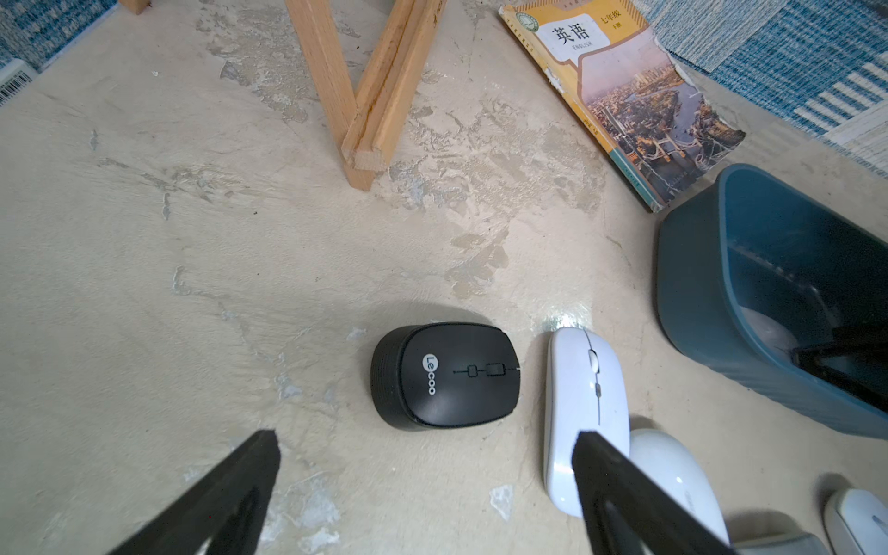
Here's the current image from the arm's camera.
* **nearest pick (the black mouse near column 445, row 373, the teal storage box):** the black mouse
